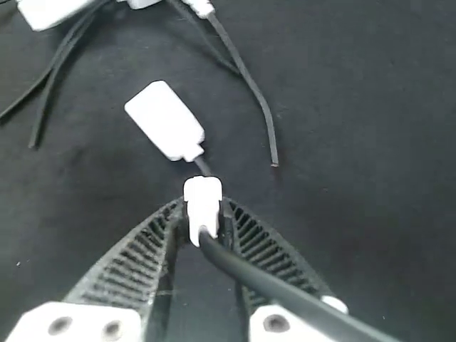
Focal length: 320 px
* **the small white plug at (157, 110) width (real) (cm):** 3
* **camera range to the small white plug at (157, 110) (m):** 0.22
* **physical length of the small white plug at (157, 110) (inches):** 2
